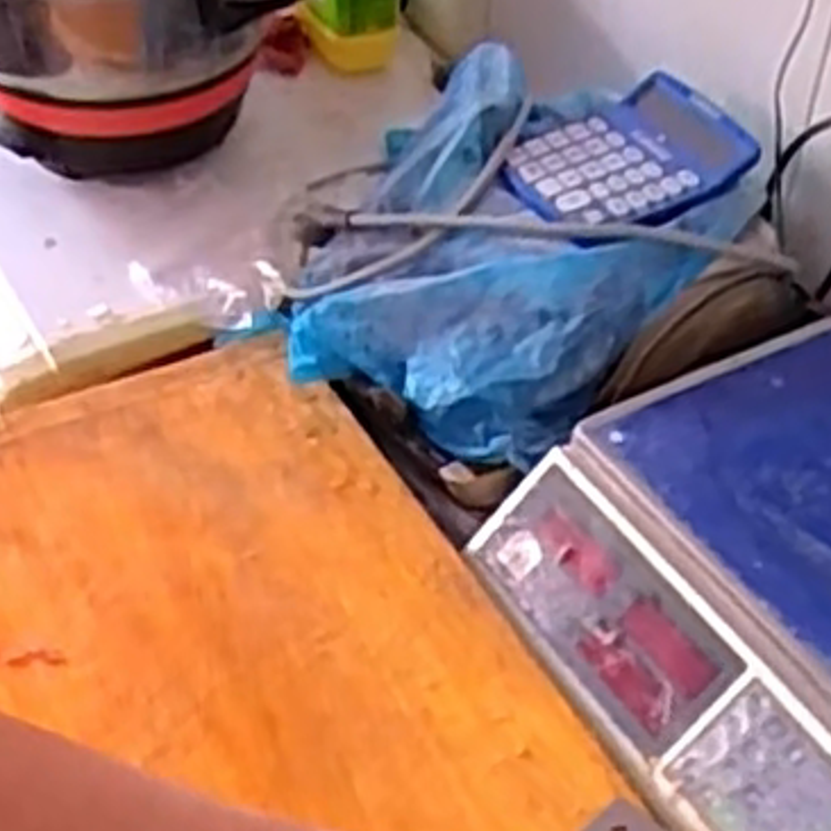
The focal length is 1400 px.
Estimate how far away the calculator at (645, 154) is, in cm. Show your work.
Edge pixels: (513, 201), (739, 123)
Physical size ~ 16.1 cm
Apparent size = sqrt((739 - 513)**2 + (201 - 123)**2) = 239 px
Distance from the camera = focal length * physical size / apparent size = 1400 * 16.1 / 239 = 94.3 cm
